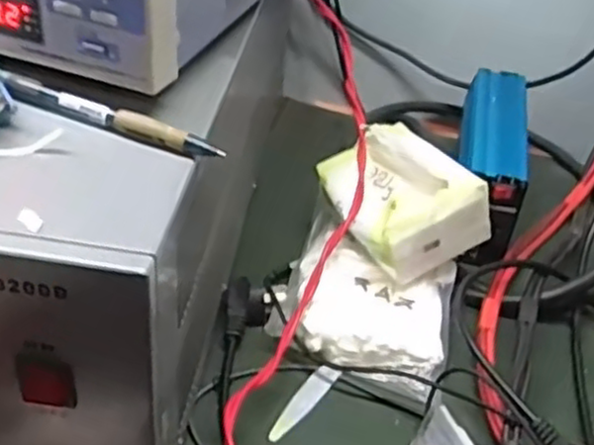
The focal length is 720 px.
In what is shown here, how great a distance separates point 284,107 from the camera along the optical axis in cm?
83.0

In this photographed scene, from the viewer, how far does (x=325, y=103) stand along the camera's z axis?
893 millimetres

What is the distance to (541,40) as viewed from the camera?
81.2 cm

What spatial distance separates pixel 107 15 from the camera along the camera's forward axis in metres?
0.349

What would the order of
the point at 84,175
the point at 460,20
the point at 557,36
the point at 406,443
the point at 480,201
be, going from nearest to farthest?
the point at 84,175
the point at 406,443
the point at 480,201
the point at 557,36
the point at 460,20

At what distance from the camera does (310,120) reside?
864 millimetres

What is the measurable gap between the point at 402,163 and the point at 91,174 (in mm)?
302

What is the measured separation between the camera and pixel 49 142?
1.141 feet

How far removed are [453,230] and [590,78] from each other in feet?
1.193

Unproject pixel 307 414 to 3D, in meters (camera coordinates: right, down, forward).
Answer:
(0.007, 0.133, 0.496)

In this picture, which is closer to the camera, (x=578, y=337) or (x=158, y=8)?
(x=158, y=8)

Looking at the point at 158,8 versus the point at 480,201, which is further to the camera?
the point at 480,201

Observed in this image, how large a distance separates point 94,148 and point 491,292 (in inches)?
13.99

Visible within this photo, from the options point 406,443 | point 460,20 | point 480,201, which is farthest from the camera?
point 460,20

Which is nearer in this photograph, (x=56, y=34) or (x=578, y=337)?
(x=56, y=34)

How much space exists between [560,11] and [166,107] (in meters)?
0.569

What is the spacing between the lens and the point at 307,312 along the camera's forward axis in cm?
53.7

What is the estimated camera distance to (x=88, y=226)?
1.119 ft

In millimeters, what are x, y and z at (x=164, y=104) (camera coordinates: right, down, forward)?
(-73, -65, 398)

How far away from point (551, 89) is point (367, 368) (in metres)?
0.469

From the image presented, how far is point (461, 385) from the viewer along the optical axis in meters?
0.519

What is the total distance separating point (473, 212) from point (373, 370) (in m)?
0.141

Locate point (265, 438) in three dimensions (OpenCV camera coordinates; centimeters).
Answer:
(-2.1, 14.4, 47.8)
